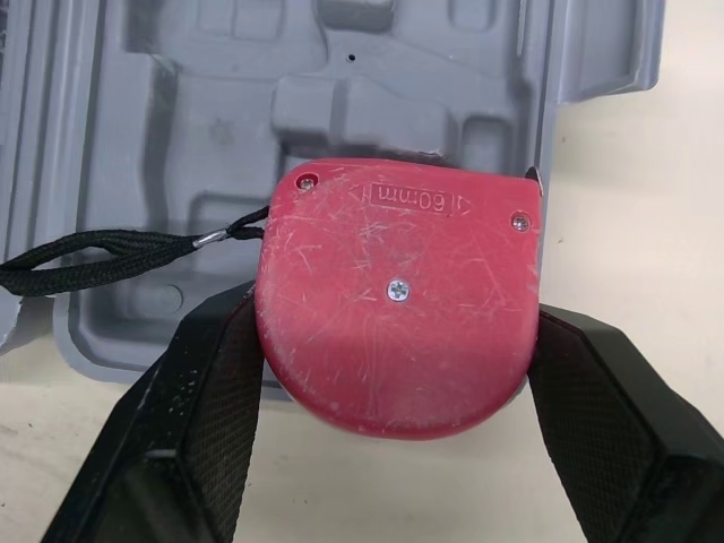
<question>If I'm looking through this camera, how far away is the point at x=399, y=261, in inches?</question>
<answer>I'd say 3 in.</answer>
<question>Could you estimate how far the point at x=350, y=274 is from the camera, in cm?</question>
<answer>It's 9 cm away.</answer>
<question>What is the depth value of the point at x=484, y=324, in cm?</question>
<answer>Close to 9 cm.</answer>
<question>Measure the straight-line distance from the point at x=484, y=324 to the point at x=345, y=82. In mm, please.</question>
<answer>roughly 71 mm</answer>
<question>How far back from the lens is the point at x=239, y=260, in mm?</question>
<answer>I'd estimate 125 mm.</answer>
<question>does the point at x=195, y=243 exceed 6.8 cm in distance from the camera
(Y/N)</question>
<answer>Y</answer>
